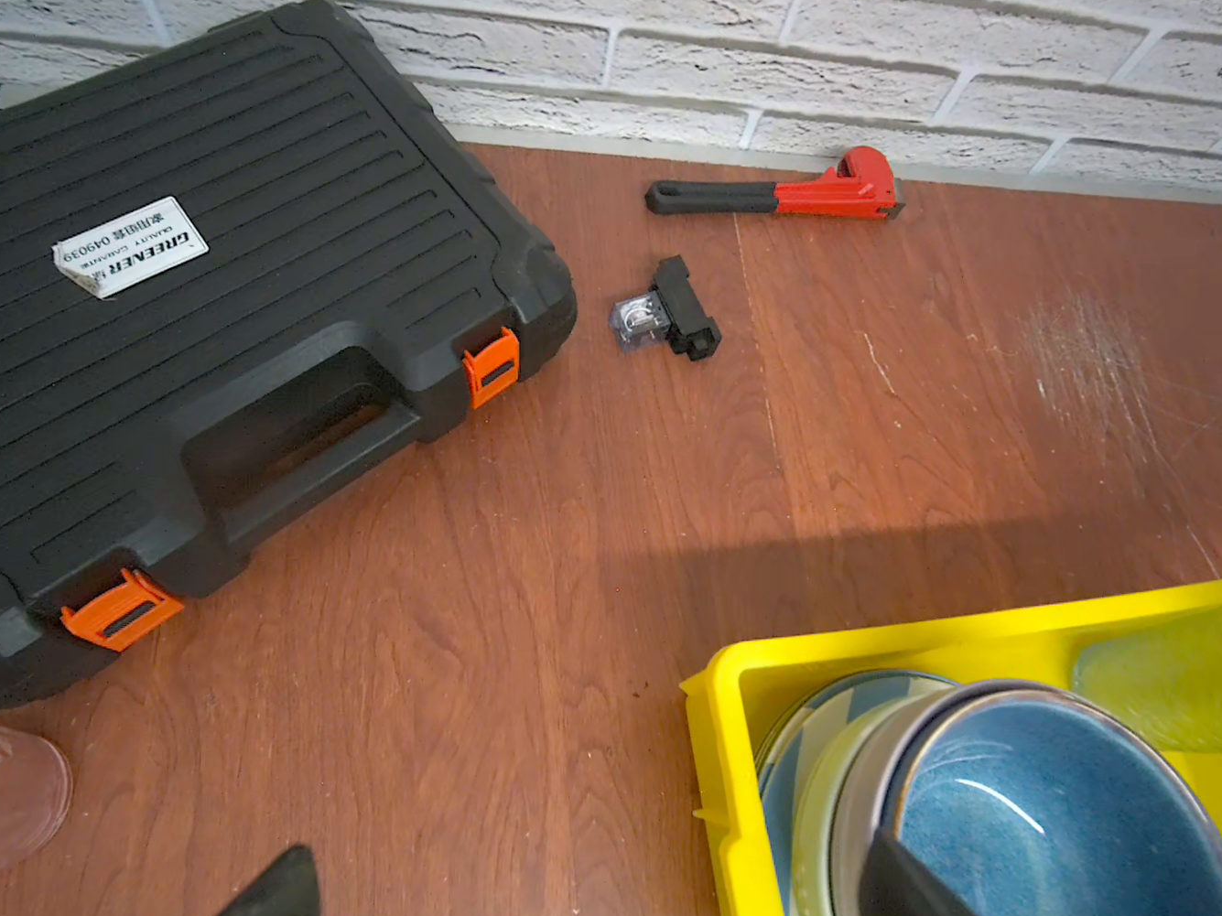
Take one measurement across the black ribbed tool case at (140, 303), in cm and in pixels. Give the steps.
Actual span ≈ 26.9 cm
Opposite edges: (29, 103), (269, 534)
Span in the image = sqrt((269 - 29)^2 + (534 - 103)^2) = 493 px
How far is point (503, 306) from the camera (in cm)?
35.6
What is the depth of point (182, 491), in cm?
29.8
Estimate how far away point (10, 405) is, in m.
0.29
